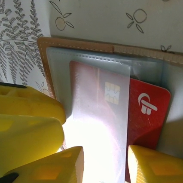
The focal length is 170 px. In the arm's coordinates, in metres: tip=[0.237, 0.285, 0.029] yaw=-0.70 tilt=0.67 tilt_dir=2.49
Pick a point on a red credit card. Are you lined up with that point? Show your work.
Red credit card: pixel (148, 111)
Going straight down, the gripper lands at: (120, 139)
Offset right in the picture ≈ 0.016 m
Offset up in the picture ≈ 0.028 m
Picture right, in the arm's axes = (cos(yaw), sin(yaw)) = (cos(-0.70), sin(-0.70)) = (0.765, -0.644)
Picture up, in the arm's axes = (-sin(yaw), cos(yaw)) = (0.644, 0.765)
Move = offset right · picture right + offset up · picture up = 0.016 · (0.765, -0.644) + 0.028 · (0.644, 0.765) = (0.030, 0.011) m
New position = tip + move = (0.237, 0.285) + (0.030, 0.011) = (0.267, 0.296) m
Length of the move = √(0.030² + 0.011²) = 0.032 m
Lined up (within 0.02 m)? 0.032 ≥ 0.02, so no
